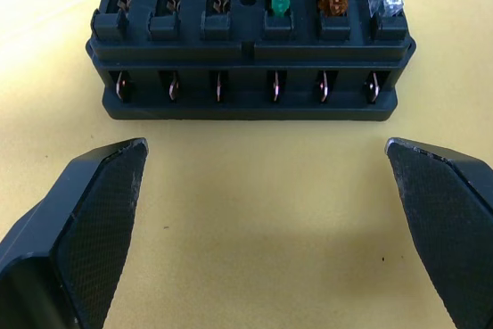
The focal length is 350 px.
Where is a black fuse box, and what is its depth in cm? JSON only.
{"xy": [189, 43], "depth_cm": 9.9}
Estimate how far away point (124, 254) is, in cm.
8.1
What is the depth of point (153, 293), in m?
0.095
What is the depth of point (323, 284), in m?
0.093
